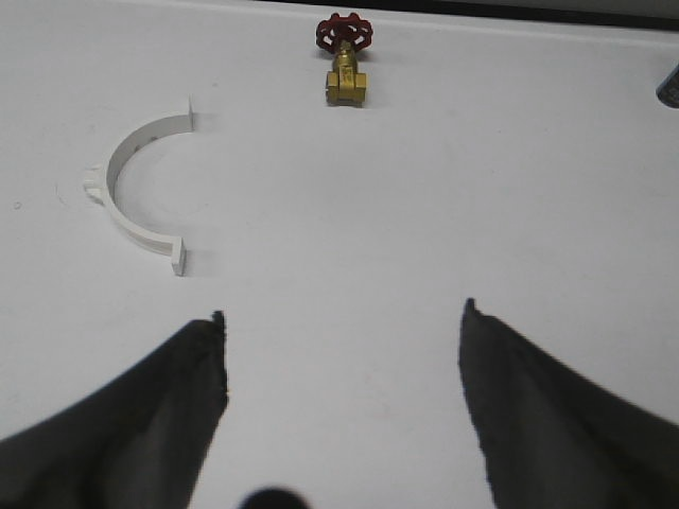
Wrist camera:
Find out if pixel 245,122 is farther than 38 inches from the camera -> No
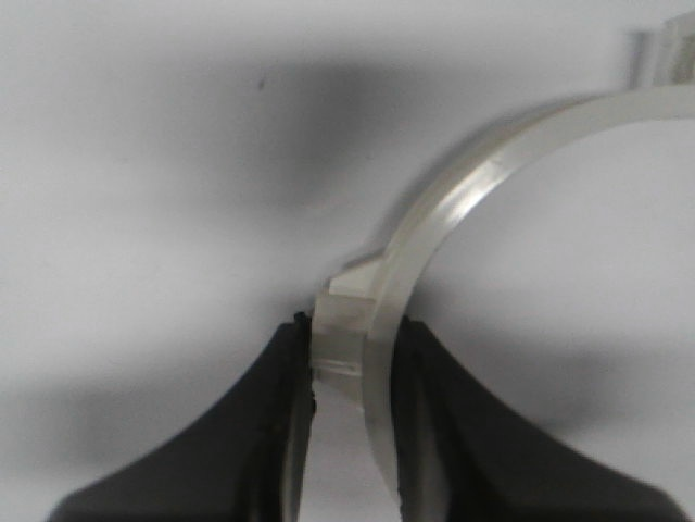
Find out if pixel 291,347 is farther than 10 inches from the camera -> No
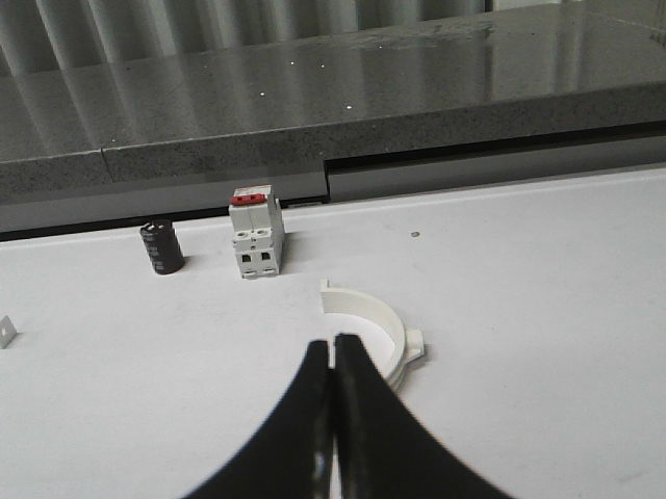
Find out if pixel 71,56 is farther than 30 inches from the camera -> Yes
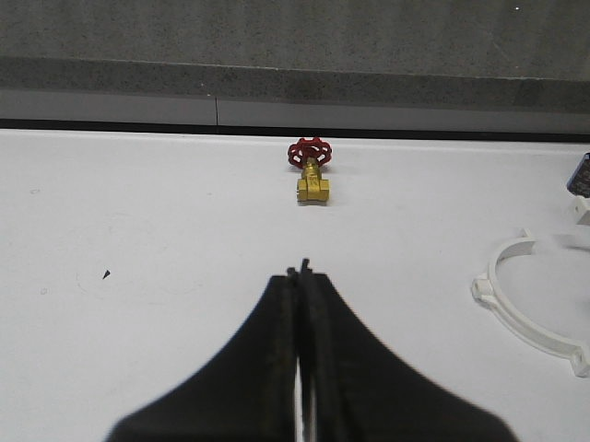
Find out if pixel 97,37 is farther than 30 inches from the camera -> No
